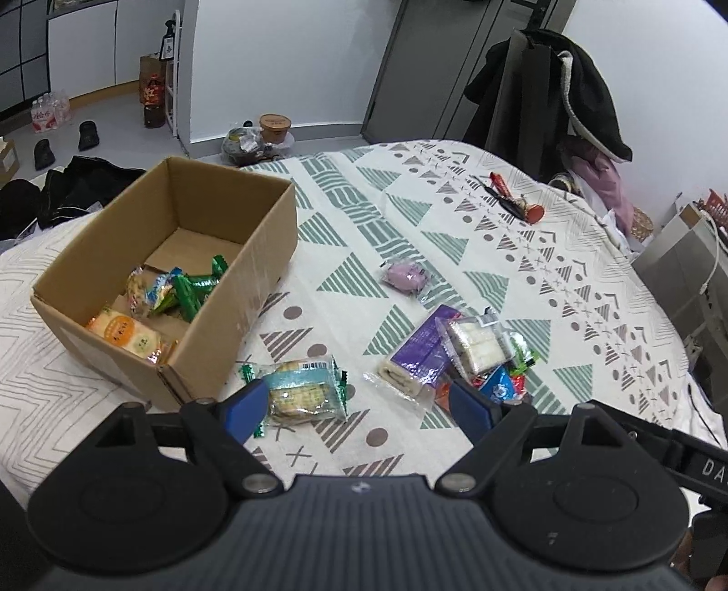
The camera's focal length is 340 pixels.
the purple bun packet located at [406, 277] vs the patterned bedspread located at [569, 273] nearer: The purple bun packet.
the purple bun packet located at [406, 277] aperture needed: 4.6 centimetres.
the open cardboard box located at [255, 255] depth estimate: 24.7 centimetres.
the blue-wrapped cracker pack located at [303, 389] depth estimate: 25.8 centimetres.
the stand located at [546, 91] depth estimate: 55.3 centimetres.
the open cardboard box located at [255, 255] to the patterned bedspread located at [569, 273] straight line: 50.0 centimetres.
